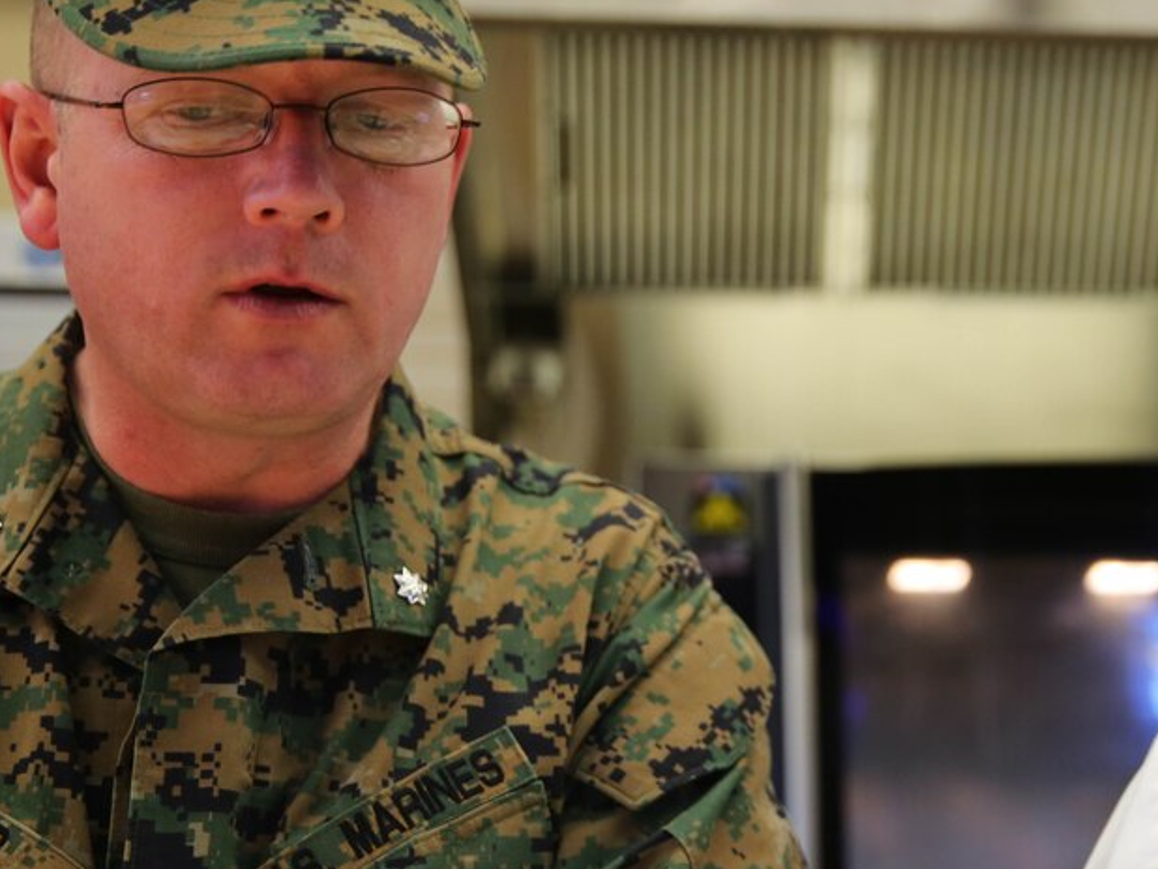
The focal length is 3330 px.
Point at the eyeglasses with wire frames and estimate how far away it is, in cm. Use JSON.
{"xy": [255, 120], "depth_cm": 120.6}
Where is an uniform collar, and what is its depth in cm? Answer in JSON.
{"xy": [107, 566], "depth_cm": 124.9}
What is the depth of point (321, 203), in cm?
120.0
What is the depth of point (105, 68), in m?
1.213
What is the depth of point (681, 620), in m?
1.314
